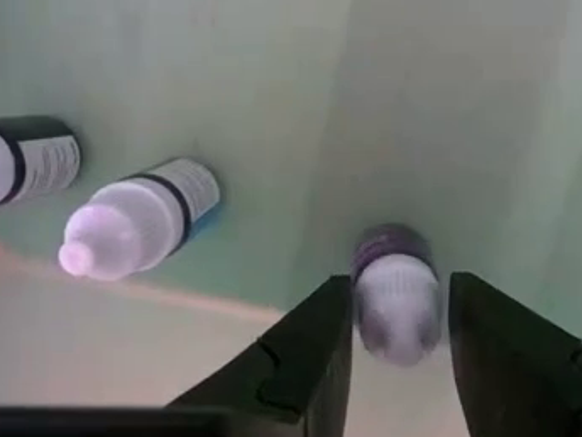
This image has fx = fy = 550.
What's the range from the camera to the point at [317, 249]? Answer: Approximately 13.5 cm
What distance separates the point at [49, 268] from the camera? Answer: Approximately 15.0 cm
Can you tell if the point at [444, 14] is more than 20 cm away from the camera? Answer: No
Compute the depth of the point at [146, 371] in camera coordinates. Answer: Approximately 15.2 cm
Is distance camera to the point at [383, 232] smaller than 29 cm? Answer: Yes
